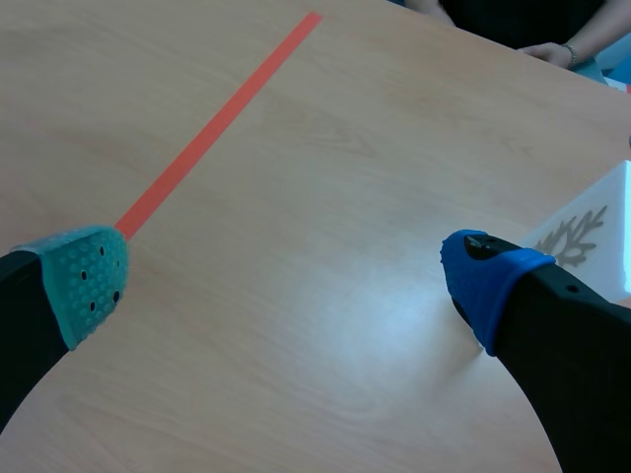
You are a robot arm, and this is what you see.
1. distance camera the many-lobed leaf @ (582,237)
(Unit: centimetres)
24.0 cm or so.
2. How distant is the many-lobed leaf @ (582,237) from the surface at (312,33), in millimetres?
Just about 414 mm.
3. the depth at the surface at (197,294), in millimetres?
That's 313 mm.
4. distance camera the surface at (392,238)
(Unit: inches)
Approximately 14.3 in.
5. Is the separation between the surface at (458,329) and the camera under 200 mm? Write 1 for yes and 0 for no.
0
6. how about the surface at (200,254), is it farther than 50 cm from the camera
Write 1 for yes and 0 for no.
0
